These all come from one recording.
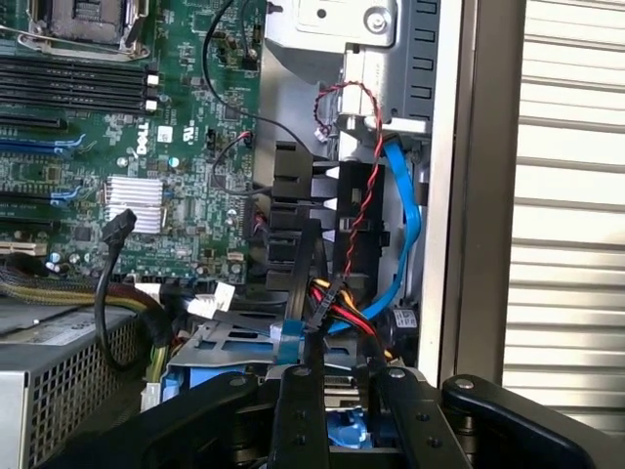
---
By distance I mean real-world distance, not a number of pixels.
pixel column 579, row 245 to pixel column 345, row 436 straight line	12.6 inches
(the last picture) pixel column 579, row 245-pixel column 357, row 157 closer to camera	Pixel column 357, row 157
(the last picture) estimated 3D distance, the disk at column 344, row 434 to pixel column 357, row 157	6.6 inches
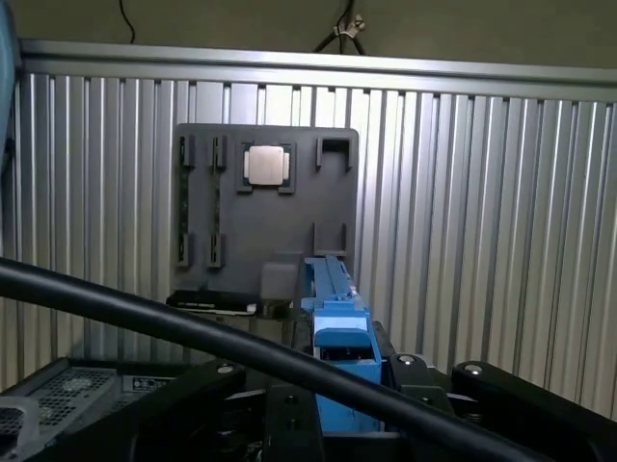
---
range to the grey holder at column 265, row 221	17.0 inches
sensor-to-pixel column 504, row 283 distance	17.7 inches
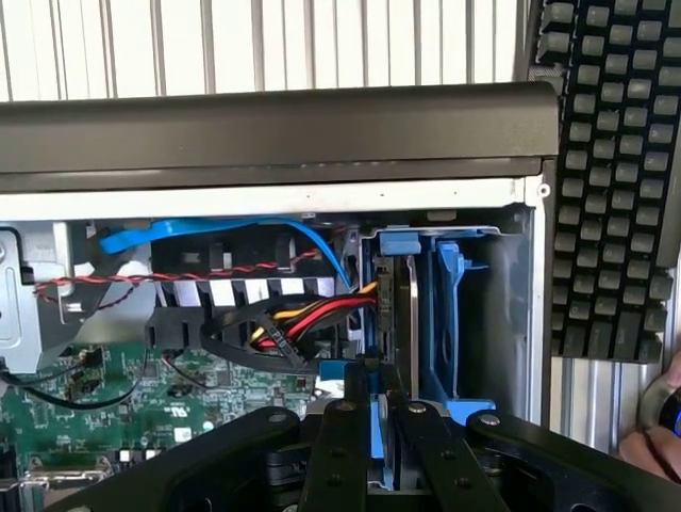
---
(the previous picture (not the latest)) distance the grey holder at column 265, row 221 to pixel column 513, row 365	13.6 inches
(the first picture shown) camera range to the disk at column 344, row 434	8.4 inches
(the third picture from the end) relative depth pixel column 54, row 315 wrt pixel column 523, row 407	7.0 inches
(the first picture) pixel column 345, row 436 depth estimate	8.4 inches
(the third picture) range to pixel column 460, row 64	12.8 inches
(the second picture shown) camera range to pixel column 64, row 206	17.3 inches
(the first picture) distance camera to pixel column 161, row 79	12.7 inches
